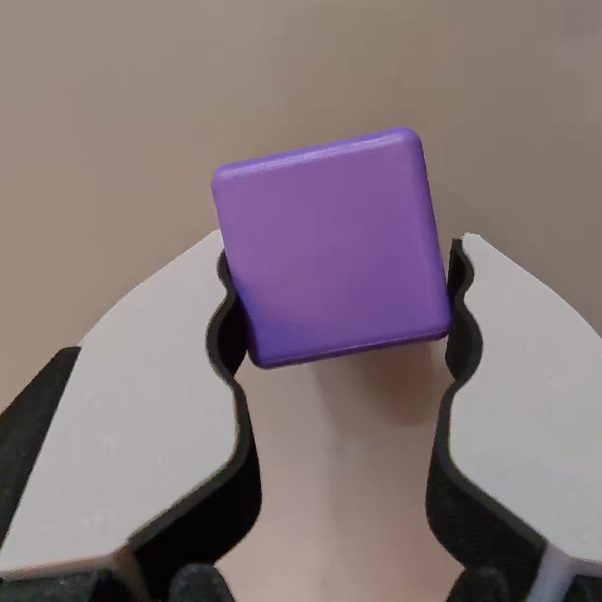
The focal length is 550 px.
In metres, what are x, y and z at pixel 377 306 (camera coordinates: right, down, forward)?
(0.015, 0.001, 0.105)

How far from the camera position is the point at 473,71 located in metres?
0.18

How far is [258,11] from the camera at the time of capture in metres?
0.19

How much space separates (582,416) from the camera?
0.08 metres

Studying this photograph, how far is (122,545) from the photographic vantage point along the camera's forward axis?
0.216 ft

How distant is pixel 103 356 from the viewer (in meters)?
0.10

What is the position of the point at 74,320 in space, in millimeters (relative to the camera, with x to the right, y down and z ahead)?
(-83, 8, 214)

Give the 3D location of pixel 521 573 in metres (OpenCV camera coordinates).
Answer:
(0.027, 0.033, 0.065)

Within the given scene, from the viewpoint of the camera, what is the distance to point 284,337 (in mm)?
109

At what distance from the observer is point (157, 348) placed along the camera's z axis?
9.6 centimetres

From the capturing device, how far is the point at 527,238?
0.614 feet

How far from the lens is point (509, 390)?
0.08 m
